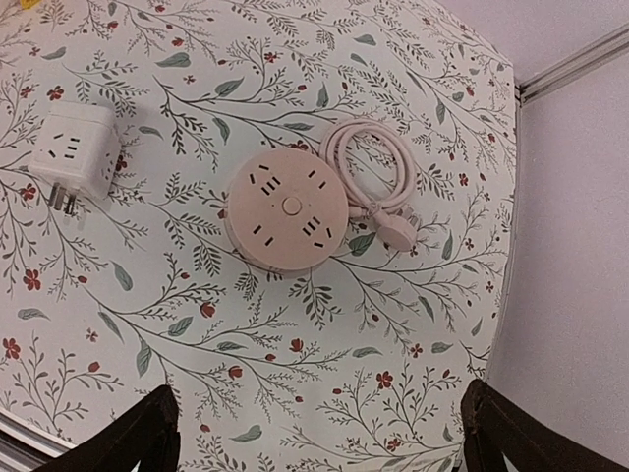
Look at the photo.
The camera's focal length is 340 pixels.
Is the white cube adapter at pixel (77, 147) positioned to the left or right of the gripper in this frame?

left

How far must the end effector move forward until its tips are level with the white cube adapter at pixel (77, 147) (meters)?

about 0.130 m

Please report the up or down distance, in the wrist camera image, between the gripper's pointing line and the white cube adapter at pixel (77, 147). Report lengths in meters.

up: 0.064 m

